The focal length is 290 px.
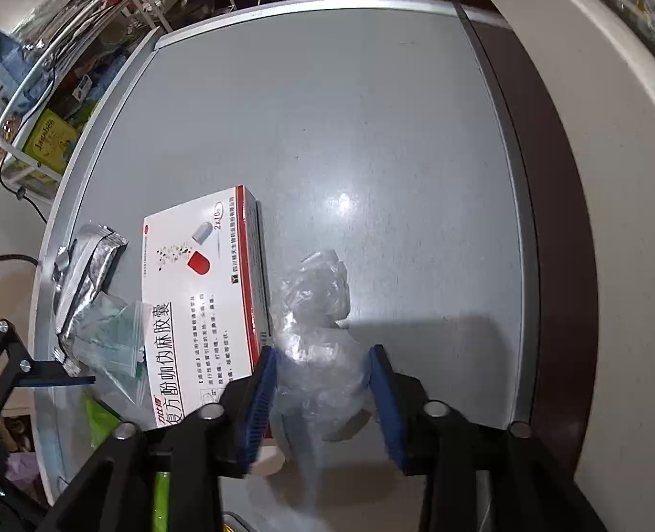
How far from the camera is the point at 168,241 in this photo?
0.477ft

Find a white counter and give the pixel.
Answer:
(624, 203)

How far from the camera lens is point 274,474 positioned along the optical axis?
0.13 meters

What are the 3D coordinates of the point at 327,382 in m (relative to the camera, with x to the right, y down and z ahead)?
(0.000, 0.039, 0.094)

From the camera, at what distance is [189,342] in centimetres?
12.8

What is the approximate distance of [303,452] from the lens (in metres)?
0.13

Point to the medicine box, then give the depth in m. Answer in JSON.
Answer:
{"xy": [204, 298], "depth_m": 0.133}

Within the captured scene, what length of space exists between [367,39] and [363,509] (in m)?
0.33

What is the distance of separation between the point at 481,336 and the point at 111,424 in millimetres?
220

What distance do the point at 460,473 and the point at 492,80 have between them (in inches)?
9.66

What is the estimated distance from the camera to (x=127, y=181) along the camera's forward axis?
0.19 m

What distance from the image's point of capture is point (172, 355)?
12.8 cm

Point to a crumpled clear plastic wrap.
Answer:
(318, 317)

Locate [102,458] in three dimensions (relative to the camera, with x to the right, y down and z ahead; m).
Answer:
(-0.055, 0.046, 0.044)

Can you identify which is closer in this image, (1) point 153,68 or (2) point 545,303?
(2) point 545,303

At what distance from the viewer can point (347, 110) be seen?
175 millimetres

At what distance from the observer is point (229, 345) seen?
12.5 cm

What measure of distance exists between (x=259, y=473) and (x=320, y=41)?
1.019 feet

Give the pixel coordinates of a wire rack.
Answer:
(0,128)

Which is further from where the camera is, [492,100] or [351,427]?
[492,100]

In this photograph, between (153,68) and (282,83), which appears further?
(153,68)
